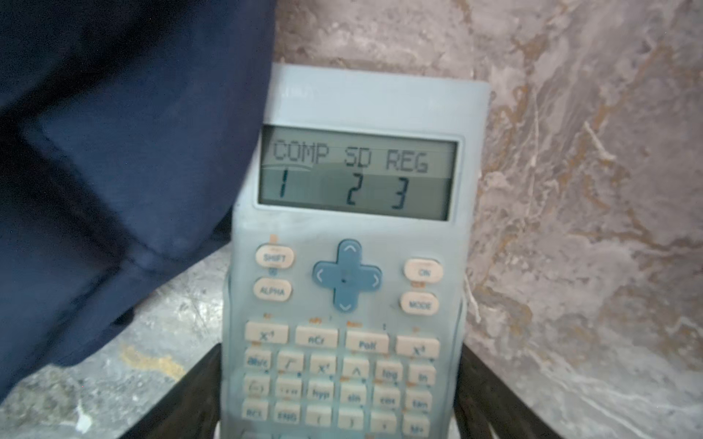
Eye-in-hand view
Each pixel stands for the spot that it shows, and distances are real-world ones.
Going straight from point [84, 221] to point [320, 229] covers 0.059 m.
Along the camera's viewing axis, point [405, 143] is 0.071 m out.
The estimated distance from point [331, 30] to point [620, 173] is 0.114 m.
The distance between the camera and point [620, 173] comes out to 0.089 m.
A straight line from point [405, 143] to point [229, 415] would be 0.096 m long.
